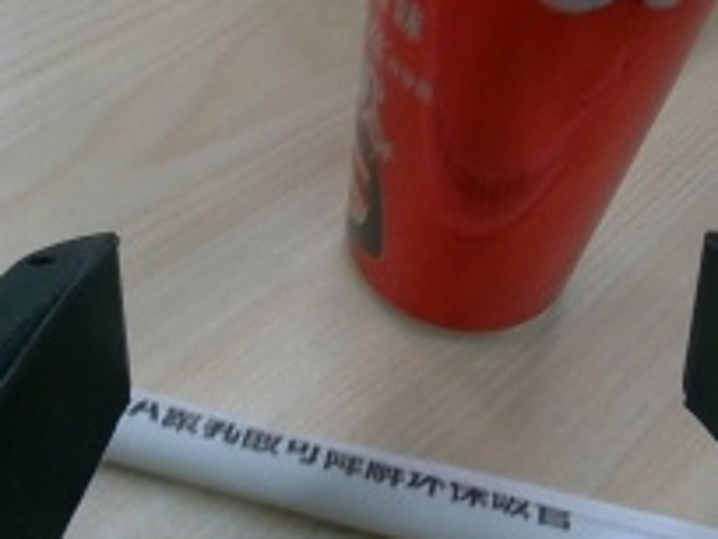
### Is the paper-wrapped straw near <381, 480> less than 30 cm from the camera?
Yes

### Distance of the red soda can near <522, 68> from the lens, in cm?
It's about 11.8 cm away.

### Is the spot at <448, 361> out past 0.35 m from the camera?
No

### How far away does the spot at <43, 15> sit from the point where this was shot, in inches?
It's 9.2 in away.

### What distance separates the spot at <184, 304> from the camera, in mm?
Estimated at 182 mm.

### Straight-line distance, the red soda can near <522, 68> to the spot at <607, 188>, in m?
roughly 0.041 m

